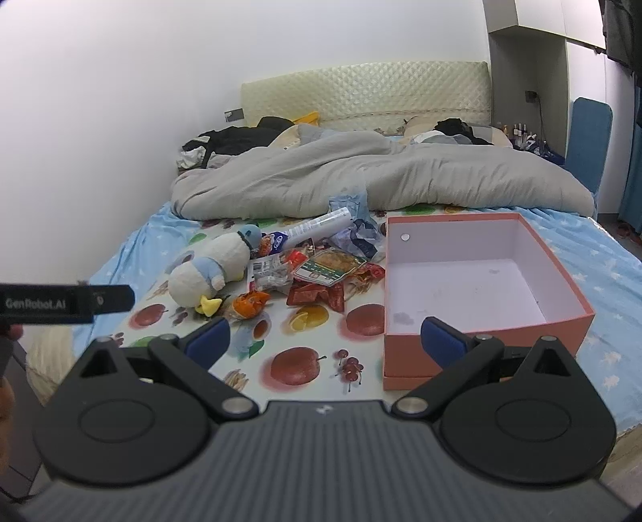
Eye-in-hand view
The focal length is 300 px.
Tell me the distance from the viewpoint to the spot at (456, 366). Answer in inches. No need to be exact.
3

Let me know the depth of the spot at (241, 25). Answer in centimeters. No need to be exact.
176

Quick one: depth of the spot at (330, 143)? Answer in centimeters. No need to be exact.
104

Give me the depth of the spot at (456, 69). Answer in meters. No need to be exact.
1.64

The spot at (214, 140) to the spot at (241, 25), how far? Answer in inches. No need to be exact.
41

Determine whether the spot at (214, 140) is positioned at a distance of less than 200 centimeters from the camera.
yes

